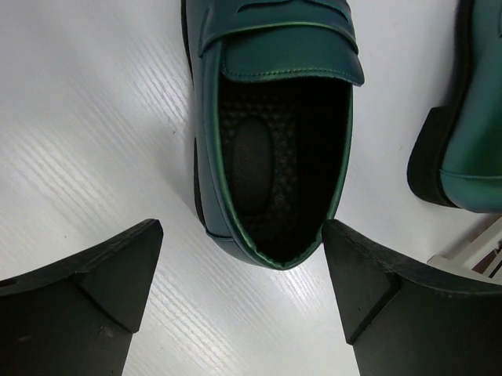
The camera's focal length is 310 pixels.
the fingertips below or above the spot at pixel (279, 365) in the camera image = Above.
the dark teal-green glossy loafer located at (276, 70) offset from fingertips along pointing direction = 7 cm.
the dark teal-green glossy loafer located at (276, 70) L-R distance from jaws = Right 2 cm.
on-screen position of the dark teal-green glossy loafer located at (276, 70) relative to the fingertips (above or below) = Above.
